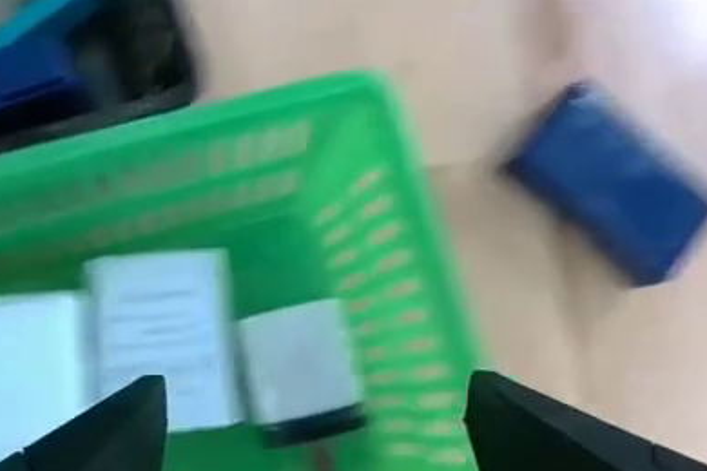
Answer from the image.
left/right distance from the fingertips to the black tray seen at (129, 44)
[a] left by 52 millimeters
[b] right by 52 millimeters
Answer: [a] left by 52 millimeters
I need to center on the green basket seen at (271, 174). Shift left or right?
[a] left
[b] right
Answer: [a] left
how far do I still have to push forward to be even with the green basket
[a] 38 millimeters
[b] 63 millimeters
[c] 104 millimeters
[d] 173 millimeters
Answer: [b] 63 millimeters
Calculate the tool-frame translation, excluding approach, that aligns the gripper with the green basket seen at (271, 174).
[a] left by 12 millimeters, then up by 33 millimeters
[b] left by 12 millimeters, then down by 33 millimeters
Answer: [a] left by 12 millimeters, then up by 33 millimeters
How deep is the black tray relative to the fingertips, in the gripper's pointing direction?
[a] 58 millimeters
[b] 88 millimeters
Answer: [b] 88 millimeters
